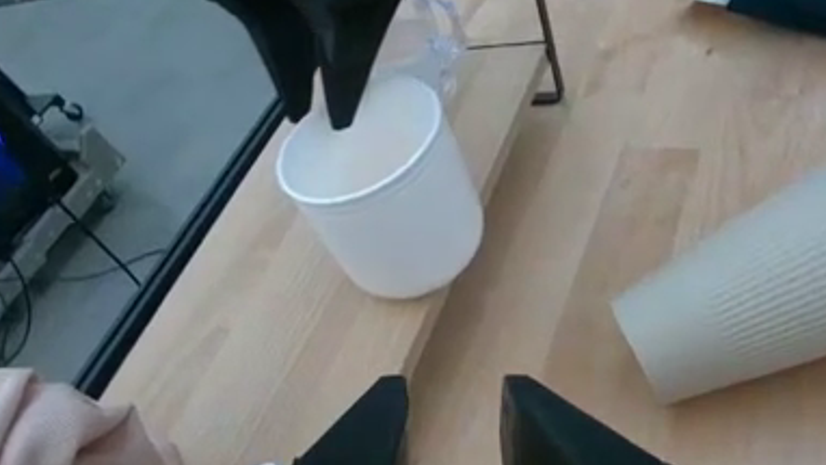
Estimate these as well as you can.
Turn this picture through a full turn: is the ribbed beige cup then on the right or left of it?
right
From the camera's view, which way should the gripper move to get away from the ribbed beige cup: right or left?
left
